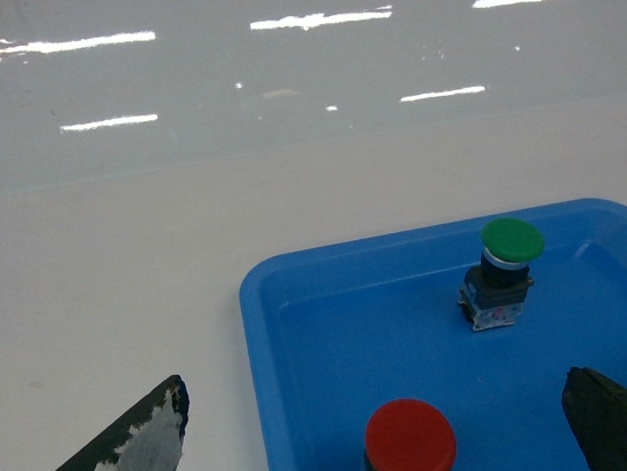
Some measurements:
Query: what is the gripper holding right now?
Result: nothing that i can see
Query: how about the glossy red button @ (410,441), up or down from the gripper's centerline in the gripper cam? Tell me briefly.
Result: Down in the wrist-cam view.
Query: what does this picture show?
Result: a blue tray on a pale surface holds two push-button-like parts, one with a red top and one with a green top, with dark gripper fingers at the bottom edges.
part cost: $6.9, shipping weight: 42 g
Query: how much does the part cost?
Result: $6.9
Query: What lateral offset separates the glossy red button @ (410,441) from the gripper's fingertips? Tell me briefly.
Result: Best guess: 0.020 m right.
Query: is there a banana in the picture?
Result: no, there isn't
